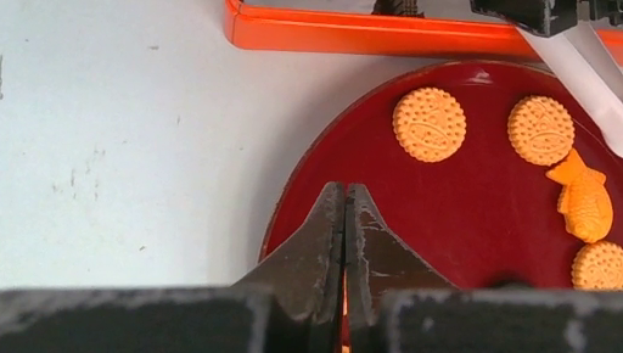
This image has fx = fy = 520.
Could you check which is nearer to the camera, the spot at 517,230 or the spot at 6,213? Answer in JSON.
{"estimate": "spot at 6,213"}
How far away from the viewer does the spot at 197,79 sit? Give it in cm. Answer in JSON.
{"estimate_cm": 32.2}
Need depth of the spot at 117,257 from the camera. Give it in cm. Answer in JSON.
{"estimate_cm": 30.6}
